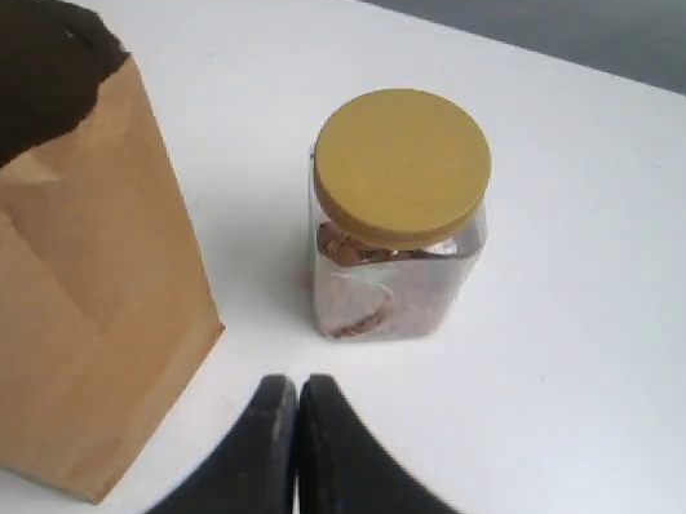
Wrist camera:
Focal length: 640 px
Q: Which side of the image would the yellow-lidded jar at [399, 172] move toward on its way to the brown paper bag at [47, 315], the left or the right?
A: Left.
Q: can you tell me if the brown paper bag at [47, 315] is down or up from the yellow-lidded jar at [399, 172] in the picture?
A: Down.
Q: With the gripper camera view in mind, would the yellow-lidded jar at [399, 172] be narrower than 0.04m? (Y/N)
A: N.
